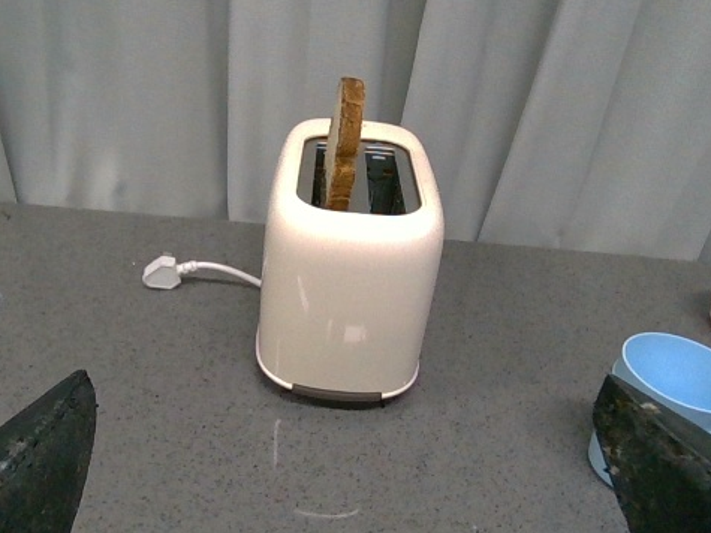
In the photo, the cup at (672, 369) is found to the right of the gripper.
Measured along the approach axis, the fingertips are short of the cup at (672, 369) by 10 inches.
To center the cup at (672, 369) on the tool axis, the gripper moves 11 inches to the right and 8 inches down.
